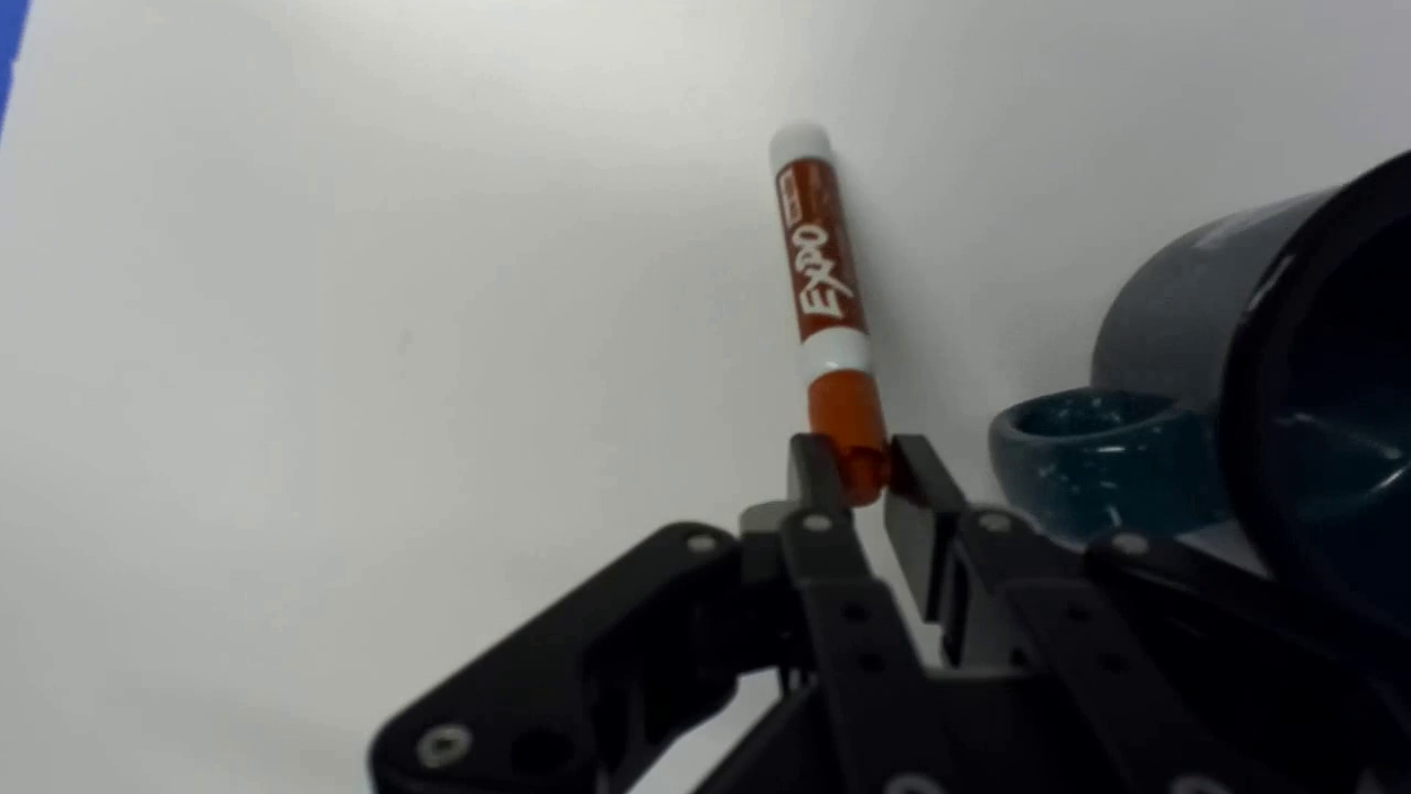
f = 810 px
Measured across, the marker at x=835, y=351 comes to 1.6 cm.
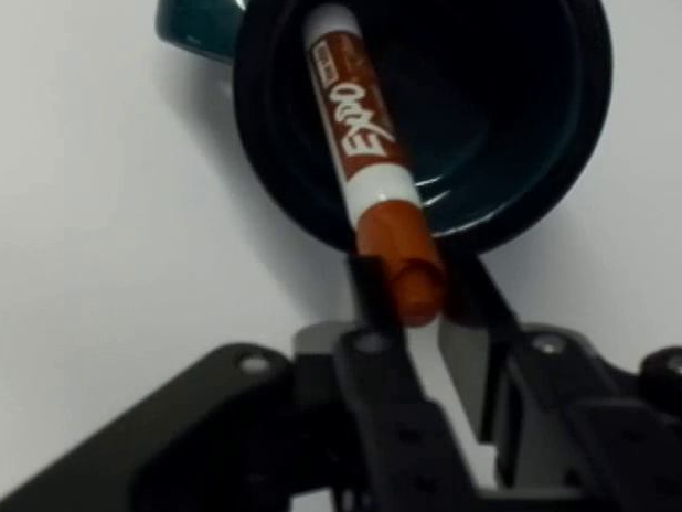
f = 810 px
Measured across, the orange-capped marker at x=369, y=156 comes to 1.7 cm.
